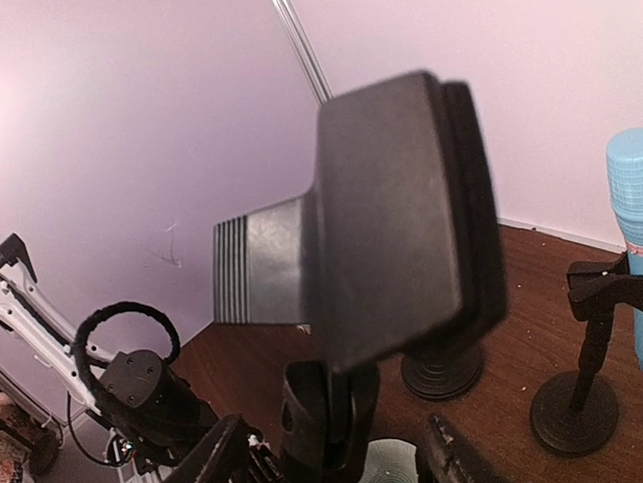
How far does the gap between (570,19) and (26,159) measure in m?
0.927

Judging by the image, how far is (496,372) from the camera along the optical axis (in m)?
0.395

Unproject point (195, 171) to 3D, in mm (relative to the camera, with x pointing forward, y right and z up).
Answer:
(717, -270, 149)

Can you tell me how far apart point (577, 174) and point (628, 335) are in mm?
268

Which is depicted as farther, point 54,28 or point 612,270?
point 54,28

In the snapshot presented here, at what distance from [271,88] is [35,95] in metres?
0.524

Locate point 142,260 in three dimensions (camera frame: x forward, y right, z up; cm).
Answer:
(68.8, -38.2, -4.0)

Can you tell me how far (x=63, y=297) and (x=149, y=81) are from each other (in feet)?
1.575

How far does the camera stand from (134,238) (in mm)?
671

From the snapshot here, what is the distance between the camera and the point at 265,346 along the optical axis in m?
0.618

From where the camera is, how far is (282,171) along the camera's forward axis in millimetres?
839

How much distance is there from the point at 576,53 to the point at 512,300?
377 mm

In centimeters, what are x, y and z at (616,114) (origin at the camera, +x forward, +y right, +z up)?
(35.4, 41.5, 18.0)

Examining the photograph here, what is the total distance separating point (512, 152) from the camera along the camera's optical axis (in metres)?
0.549

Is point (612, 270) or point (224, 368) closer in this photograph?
point (612, 270)

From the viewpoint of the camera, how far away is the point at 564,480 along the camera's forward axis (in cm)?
24.8

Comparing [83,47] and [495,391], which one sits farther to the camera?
[83,47]

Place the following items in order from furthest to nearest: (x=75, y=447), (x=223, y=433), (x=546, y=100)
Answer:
1. (x=75, y=447)
2. (x=546, y=100)
3. (x=223, y=433)

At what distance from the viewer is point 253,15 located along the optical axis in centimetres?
69.9

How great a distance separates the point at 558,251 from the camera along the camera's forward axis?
0.503 meters

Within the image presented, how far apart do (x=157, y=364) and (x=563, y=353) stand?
455 mm

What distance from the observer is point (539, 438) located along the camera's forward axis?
29.3 cm

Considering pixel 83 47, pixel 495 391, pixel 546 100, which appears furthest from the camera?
pixel 83 47
